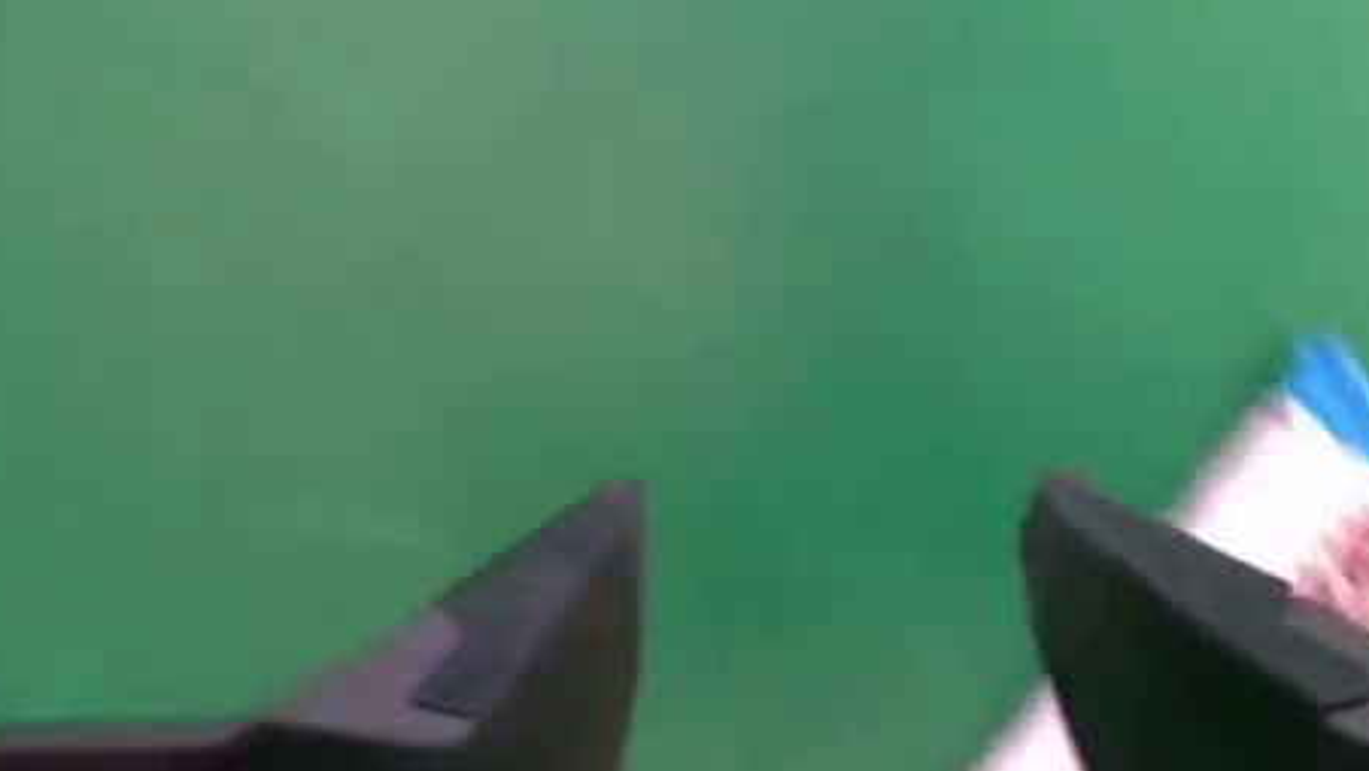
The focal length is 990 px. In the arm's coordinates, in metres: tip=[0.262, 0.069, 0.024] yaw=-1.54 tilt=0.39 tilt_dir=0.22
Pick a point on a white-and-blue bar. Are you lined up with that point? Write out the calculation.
White-and-blue bar: pixel (1282, 520)
Going straight down, the gripper lands at: (844, 484)
Gap right in the picture ≈ 0.060 m
Gap up in the picture ≈ -0.004 m
Picture right, in the arm's axes = (cos(yaw), sin(yaw)) = (cos(-1.54), sin(-1.54)) = (0.031, -1.000)
Picture up, in the arm's axes = (-sin(yaw), cos(yaw)) = (1.000, 0.031)
Move = gap right × picture right + gap up × picture up = 0.060 × (0.031, -1.000) + (-0.004) × (1.000, 0.031) = (-0.002, -0.060) m
Target = tip + move = (0.262, 0.069) + (-0.002, -0.060) = (0.260, 0.009) m
Length of the move = √((-0.002)² + (-0.060)²) = 0.060 m
Lined up (within 0.02 m)? 0.060 ≥ 0.02, so no
